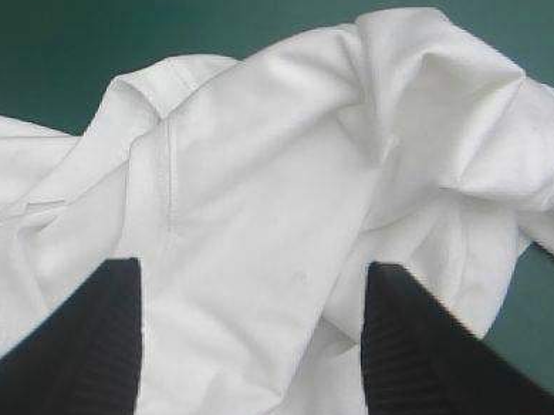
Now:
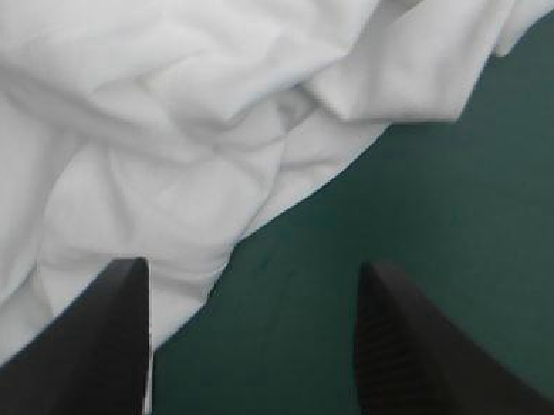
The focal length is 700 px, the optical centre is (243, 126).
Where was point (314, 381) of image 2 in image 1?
out of view
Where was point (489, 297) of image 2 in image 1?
out of view
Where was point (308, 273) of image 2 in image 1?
out of view
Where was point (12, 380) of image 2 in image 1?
on the gripper
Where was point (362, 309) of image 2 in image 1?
on the gripper
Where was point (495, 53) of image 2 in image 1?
hidden
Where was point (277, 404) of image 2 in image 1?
out of view
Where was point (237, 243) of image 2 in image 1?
out of view
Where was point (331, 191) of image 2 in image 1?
out of view
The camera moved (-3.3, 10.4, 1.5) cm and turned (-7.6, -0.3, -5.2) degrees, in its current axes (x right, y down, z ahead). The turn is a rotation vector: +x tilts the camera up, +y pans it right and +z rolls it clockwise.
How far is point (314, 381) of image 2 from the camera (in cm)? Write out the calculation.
Same point in image 1: out of view, so can't triangulate
Depth by eye ≈ 30.3 cm
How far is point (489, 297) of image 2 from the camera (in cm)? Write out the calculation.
Same point in image 1: out of view, so can't triangulate
Depth by eye ≈ 29.3 cm
